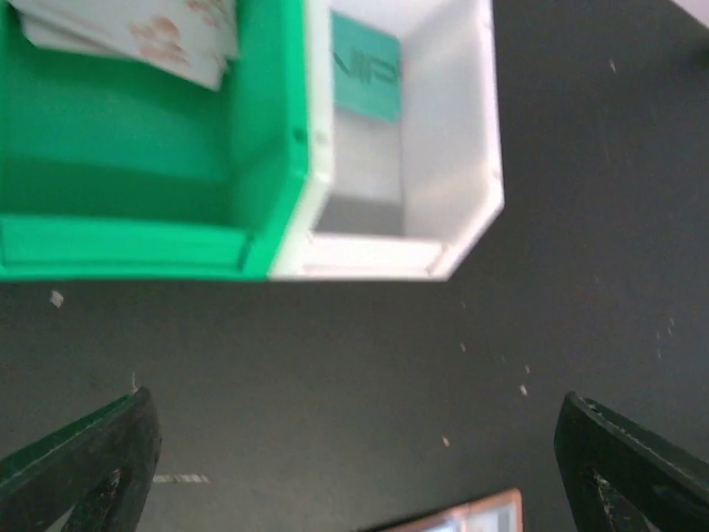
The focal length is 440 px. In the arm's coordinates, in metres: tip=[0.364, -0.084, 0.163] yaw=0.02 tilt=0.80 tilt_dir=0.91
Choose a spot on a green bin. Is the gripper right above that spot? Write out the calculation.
Green bin: at (139, 172)
Where the gripper would land: (198, 367)
Offset right in the image ≈ -0.035 m
Offset up in the image ≈ 0.096 m
Image right, in the arm's axes = (cos(yaw), sin(yaw)) = (cos(0.02), sin(0.02)) = (1.000, 0.020)
Image up, in the arm's axes = (-sin(yaw), cos(yaw)) = (-0.020, 1.000)
Move = offset right · image right + offset up · image up = -0.035 · (1.000, 0.020) + 0.096 · (-0.020, 1.000) = (-0.037, 0.095) m
New position = tip + move = (0.364, -0.084) + (-0.037, 0.095) = (0.327, 0.011) m
Length of the move = √((-0.037)² + 0.095²) = 0.102 m
Lined up (within 0.02 m)? 0.102 ≥ 0.02, so no
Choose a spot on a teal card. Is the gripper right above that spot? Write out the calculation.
Teal card: at (366, 54)
Where the gripper would land: (198, 367)
Offset right in the image ≈ 0.089 m
Offset up in the image ≈ 0.196 m
Image right, in the arm's axes = (cos(yaw), sin(yaw)) = (cos(0.02), sin(0.02)) = (1.000, 0.020)
Image up, in the arm's axes = (-sin(yaw), cos(yaw)) = (-0.020, 1.000)
Move = offset right · image right + offset up · image up = 0.089 · (1.000, 0.020) + 0.196 · (-0.020, 1.000) = (0.085, 0.198) m
New position = tip + move = (0.364, -0.084) + (0.085, 0.198) = (0.449, 0.114) m
Length of the move = √(0.085² + 0.198²) = 0.215 m
Lined up (within 0.02 m)? 0.215 ≥ 0.02, so no
